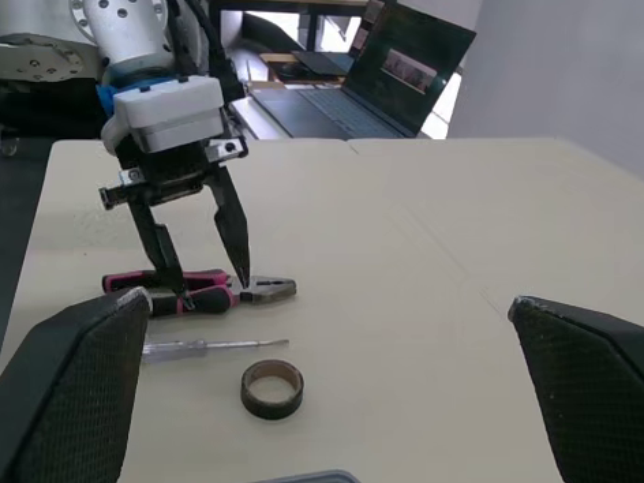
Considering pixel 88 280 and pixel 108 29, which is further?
pixel 88 280

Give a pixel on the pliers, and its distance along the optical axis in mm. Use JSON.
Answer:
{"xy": [197, 292], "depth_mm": 403}

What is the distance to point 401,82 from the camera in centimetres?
110.3

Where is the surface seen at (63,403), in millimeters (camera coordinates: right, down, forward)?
(-32, 20, 62)

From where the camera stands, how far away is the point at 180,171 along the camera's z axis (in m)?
0.318

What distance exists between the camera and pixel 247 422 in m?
0.323

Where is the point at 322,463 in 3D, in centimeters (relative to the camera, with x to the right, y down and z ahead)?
(0.0, 12.9, 30.4)

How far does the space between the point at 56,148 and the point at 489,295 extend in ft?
1.742

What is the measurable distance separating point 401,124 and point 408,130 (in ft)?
0.080

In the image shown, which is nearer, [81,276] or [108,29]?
[108,29]

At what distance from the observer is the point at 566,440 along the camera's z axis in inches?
3.38

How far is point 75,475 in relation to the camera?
64mm

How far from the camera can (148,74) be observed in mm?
298

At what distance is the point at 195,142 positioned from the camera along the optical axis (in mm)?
312

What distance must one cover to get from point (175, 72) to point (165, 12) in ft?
0.117

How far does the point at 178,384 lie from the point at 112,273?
0.461 feet

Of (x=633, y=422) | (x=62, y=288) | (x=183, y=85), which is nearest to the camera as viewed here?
(x=633, y=422)

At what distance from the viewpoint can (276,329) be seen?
0.399m
